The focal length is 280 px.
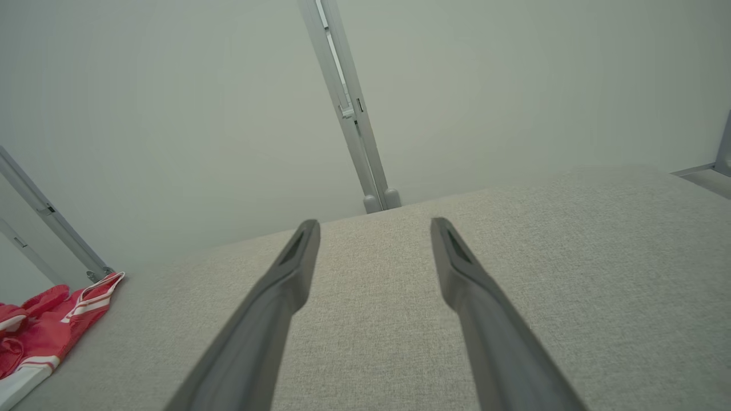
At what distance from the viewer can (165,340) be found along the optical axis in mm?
335

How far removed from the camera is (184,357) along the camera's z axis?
30.3 centimetres

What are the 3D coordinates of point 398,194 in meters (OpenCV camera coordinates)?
(0.094, -0.029, 0.760)

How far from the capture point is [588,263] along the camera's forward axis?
266mm

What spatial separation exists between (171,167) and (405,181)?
0.635m

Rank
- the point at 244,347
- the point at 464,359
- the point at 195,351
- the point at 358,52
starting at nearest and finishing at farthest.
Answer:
the point at 244,347
the point at 464,359
the point at 195,351
the point at 358,52

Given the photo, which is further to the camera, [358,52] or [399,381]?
[358,52]

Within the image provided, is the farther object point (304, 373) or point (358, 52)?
point (358, 52)

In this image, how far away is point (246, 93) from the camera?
2.135ft

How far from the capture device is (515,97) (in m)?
0.618

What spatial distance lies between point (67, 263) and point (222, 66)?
868 mm

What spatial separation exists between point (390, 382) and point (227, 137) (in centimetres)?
68.5

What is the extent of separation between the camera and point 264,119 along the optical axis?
0.680m

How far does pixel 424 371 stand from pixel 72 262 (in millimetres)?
1224

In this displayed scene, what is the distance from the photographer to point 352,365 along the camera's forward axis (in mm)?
240

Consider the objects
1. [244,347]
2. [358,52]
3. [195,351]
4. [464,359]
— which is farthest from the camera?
[358,52]

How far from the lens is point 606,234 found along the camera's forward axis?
0.955 feet

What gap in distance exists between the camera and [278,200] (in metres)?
0.795

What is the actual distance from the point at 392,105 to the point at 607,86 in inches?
18.48

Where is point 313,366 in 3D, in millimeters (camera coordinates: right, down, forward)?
(-45, 144, 250)

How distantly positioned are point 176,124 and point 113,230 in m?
0.472

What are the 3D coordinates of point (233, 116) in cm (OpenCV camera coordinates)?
(-31.8, -21.6, 68.0)

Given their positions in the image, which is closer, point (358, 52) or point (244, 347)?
point (244, 347)
